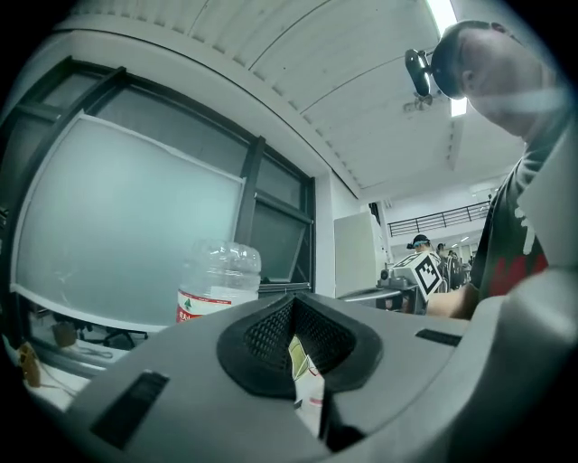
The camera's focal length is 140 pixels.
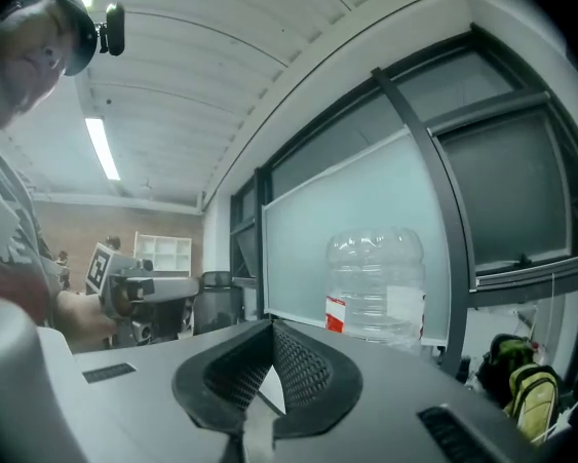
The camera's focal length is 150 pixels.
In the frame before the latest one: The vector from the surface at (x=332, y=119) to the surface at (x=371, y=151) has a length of 0.74 m.
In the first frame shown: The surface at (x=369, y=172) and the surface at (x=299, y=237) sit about 1.62 m from each other.
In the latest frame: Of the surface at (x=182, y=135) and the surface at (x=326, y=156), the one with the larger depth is the surface at (x=182, y=135).
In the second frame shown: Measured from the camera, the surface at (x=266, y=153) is 1.71 m away.
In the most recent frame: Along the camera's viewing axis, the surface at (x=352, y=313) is 0.27 m out.
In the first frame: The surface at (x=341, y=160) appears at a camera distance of 1.83 m.
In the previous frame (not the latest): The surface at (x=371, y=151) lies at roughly 1.57 m from the camera.
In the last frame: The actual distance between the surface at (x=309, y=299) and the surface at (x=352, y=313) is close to 1.01 m.
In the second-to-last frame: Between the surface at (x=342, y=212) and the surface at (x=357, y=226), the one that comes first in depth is the surface at (x=357, y=226).
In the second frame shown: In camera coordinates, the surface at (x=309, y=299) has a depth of 1.20 m.
